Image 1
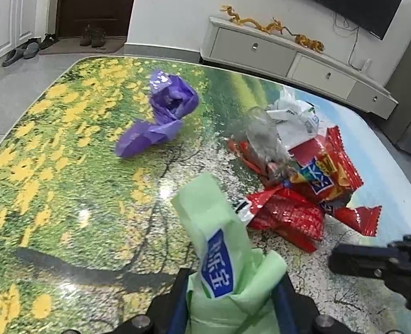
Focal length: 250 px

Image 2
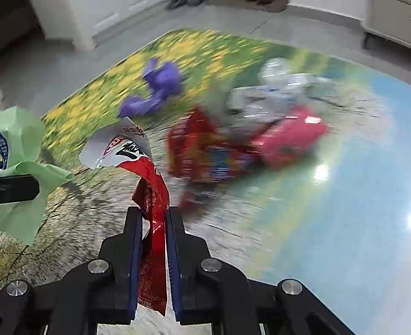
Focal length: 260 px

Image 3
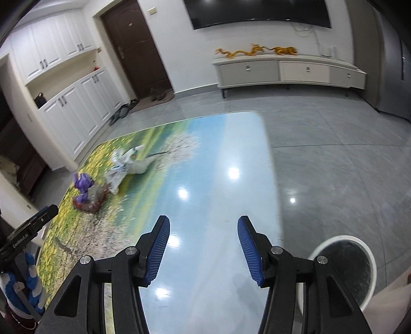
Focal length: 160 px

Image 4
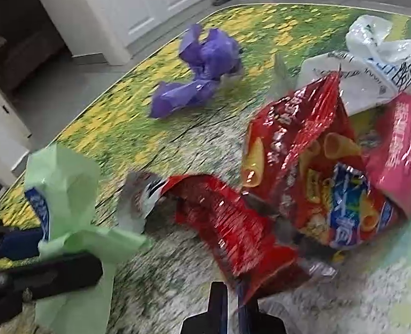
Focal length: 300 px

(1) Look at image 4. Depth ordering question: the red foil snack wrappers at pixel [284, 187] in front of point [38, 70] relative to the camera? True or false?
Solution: True.
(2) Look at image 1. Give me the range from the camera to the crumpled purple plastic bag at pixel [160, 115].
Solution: Approx. 22.6 centimeters.
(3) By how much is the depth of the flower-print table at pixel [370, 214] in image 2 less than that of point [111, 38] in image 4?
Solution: 155.3 centimeters.
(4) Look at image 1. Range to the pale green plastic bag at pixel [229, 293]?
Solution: Approx. 9.3 centimeters.
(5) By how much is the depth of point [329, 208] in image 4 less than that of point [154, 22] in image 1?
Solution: 158.1 centimeters.
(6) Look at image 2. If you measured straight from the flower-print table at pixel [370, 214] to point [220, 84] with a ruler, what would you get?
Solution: Approx. 25.0 centimeters.
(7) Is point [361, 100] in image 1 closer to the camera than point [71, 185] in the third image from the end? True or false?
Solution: False.
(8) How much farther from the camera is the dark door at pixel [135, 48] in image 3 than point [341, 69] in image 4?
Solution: 177.9 centimeters.
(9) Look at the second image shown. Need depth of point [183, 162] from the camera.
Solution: Approx. 21.6 centimeters.
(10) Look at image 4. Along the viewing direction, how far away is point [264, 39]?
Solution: Approx. 31.7 centimeters.
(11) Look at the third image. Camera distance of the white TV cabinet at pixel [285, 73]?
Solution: Approx. 129.0 centimeters.
